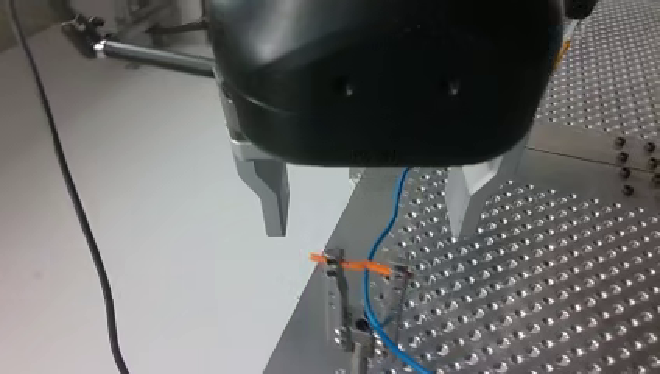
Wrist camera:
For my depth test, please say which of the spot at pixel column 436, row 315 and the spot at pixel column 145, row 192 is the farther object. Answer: The spot at pixel column 145, row 192
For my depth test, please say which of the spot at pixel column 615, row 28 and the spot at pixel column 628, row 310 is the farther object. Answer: The spot at pixel column 615, row 28
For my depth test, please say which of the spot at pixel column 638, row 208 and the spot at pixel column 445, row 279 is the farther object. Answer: The spot at pixel column 638, row 208
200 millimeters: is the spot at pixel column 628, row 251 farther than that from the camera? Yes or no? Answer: Yes
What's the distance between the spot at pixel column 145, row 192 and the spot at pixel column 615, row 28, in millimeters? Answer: Roughly 764 millimeters
